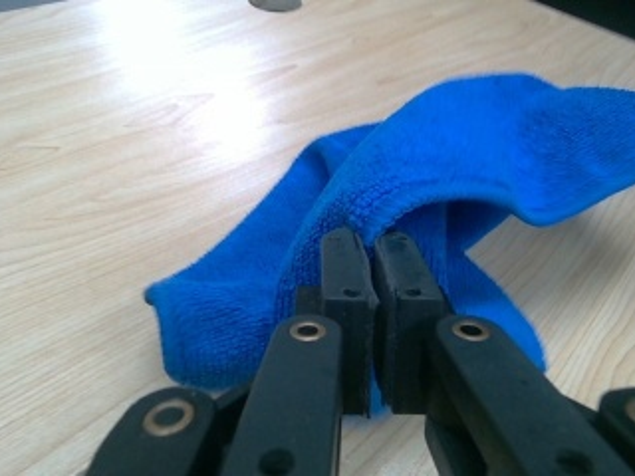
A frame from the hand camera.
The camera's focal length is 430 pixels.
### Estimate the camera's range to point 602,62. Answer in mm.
379 mm

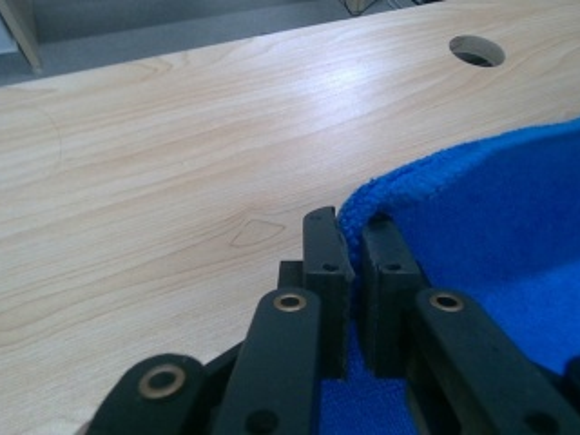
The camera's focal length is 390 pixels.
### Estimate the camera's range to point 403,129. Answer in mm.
272 mm

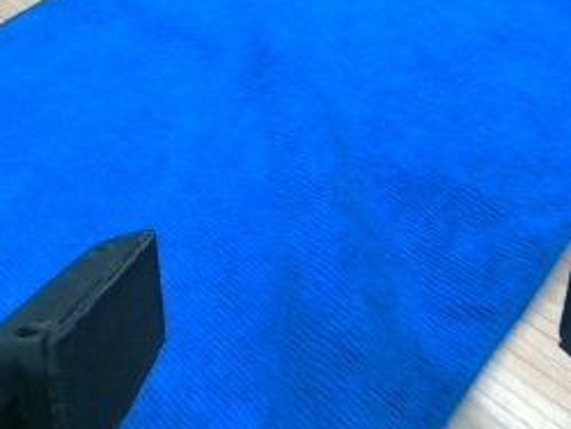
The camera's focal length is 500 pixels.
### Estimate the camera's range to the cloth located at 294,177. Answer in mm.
194 mm

